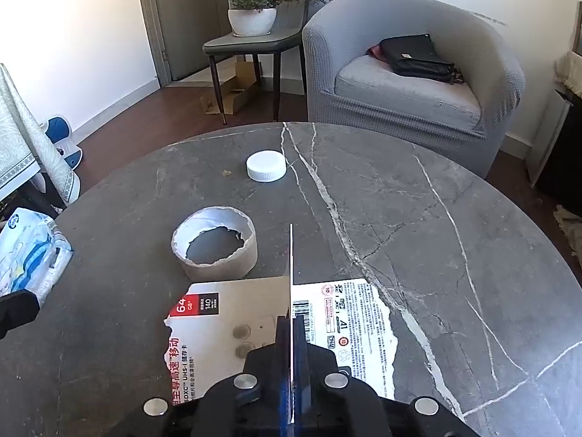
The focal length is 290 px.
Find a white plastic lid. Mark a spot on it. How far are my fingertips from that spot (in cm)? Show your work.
Where the fingertips would meet: pixel (292, 327), depth ≈ 12.9 cm
White plastic lid: pixel (265, 166), depth ≈ 21.5 cm
Ahead = object depth - fingertip depth = 21.5 - 12.9 = 8.6 cm
Right of the fingertips ≈ -1.9 cm
Down from the fingertips ≈ -9.8 cm
Total distance = √(ahead² + right² + down²) = √(8.6² + (-1.9)² + (-9.8)²) = 13.2 cm
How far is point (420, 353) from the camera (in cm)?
13.0
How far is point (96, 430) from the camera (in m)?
0.106
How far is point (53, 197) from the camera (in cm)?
95.4
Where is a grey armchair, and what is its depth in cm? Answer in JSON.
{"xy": [462, 121], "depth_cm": 71.3}
